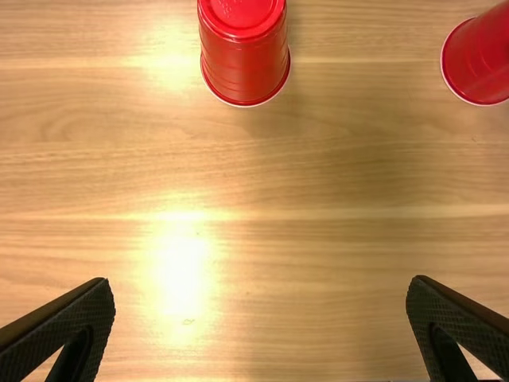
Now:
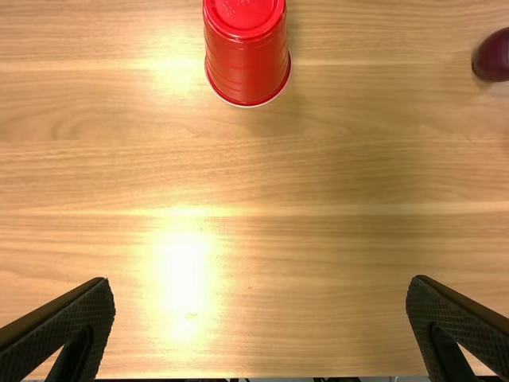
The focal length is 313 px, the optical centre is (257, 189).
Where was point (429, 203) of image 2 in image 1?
[431, 206]
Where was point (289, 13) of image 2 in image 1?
[288, 10]
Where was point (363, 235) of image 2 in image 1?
[364, 239]
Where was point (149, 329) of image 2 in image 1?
[146, 335]
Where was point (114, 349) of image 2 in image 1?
[111, 356]
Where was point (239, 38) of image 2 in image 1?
[236, 38]
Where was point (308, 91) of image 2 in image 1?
[308, 90]
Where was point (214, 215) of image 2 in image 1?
[211, 219]
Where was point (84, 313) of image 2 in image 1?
on the gripper
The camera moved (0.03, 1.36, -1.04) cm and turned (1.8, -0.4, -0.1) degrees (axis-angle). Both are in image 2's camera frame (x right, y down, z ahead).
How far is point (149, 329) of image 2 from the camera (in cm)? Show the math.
Same point in image 1: (146, 335)
Lens distortion: small
Without the rotation = (146, 335) rotated by (-1.8, 0.4, 0.1) degrees = (147, 347)
Shift in y = 347 − 329 = 18 px
Pixels from centre = 347 − 189 = 158 px
Depth = (focal length × move down − pixels from centre × move ahead) / shift = (313 × 1.36 − 158 × (-1.04)) / 18 = (425.68 − (-164.32)) / 18 = 590 / 18 = 32.8 cm
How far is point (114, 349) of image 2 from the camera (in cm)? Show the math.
Same point in image 1: (111, 356)
Lens distortion: small
Without the rotation = (111, 356) rotated by (-1.8, 0.4, 0.1) degrees = (111, 368)
Shift in y = 368 − 349 = 19 px
Pixels from centre = 368 − 189 = 179 px
Depth = (focal length × move down − pixels from centre × move ahead) / shift = (313 × 1.36 − 179 × (-1.04)) / 19 = (425.68 − (-186.16)) / 19 = 611.84 / 19 = 32.2 cm
